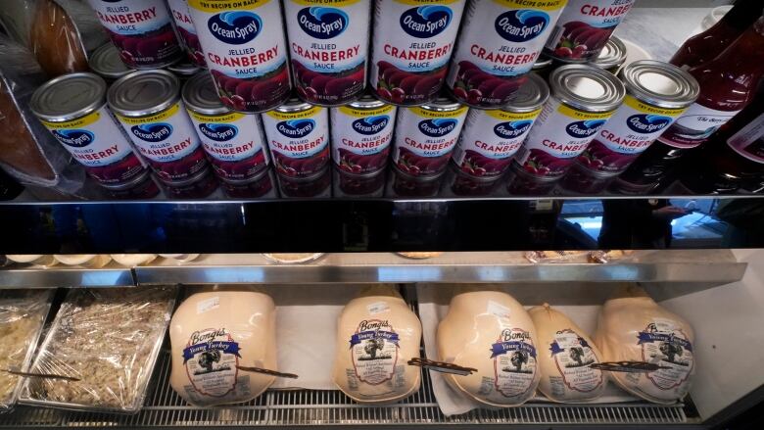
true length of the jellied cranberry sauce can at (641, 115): 129 millimetres.
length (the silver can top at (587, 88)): 73 millimetres.
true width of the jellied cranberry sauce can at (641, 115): 65 millimetres.
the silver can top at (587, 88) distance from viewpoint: 529 millimetres.
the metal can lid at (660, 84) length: 77 millimetres.
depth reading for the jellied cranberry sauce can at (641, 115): 526 millimetres.
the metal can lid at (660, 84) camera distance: 533 millimetres.
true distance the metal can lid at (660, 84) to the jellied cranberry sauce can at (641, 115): 38 millimetres.
